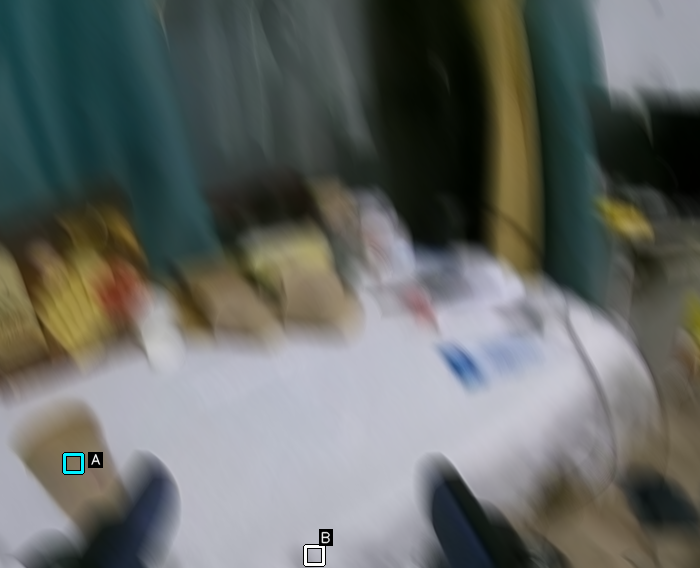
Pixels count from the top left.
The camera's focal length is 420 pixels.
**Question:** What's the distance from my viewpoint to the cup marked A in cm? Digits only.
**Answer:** 22.3

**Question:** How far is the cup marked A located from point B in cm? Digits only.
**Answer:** 18.2

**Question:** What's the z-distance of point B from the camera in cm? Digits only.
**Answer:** 23.2

